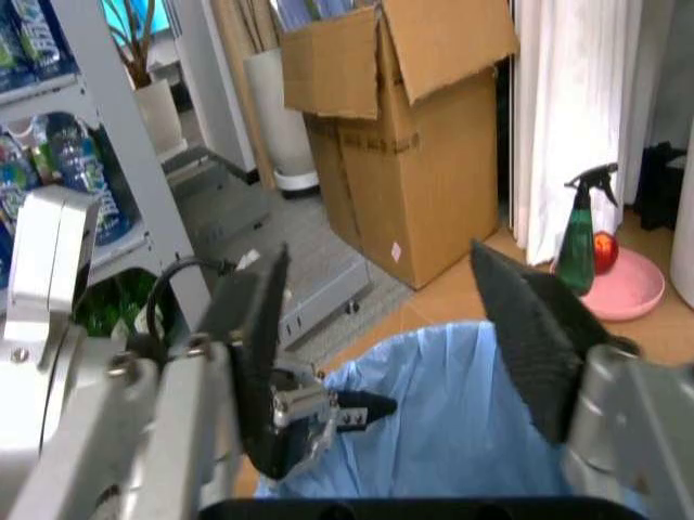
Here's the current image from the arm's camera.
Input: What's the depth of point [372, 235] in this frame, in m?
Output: 1.050 meters
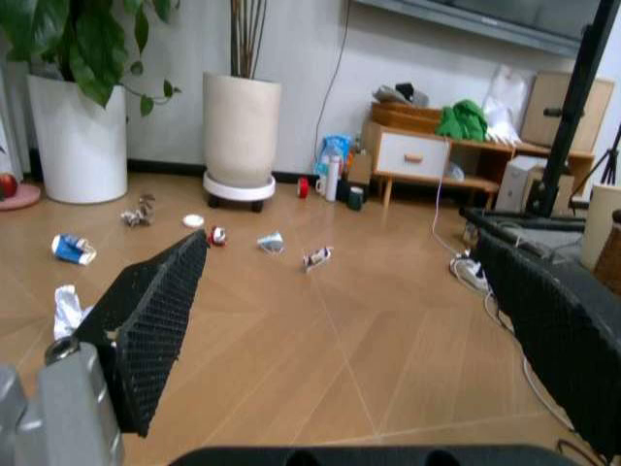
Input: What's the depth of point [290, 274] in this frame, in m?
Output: 1.220 meters
